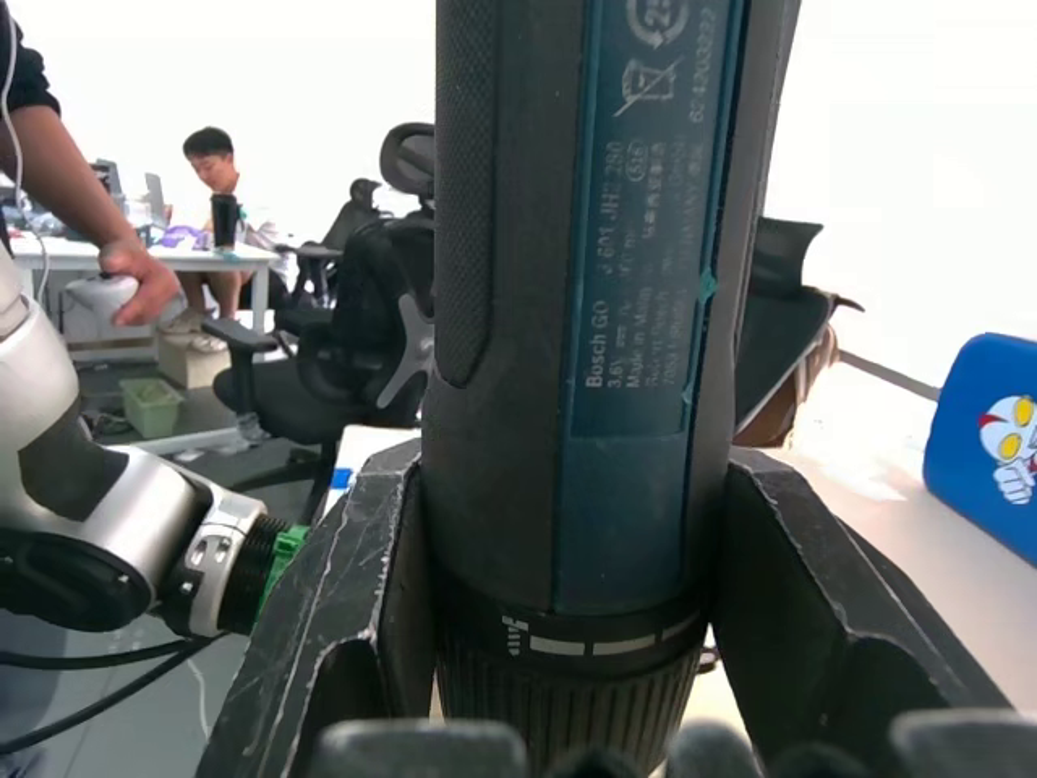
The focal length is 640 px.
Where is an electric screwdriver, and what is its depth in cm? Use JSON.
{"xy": [600, 193], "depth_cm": 5.8}
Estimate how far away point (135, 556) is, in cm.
26.7
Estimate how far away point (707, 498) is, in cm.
7.3
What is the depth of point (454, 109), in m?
0.062
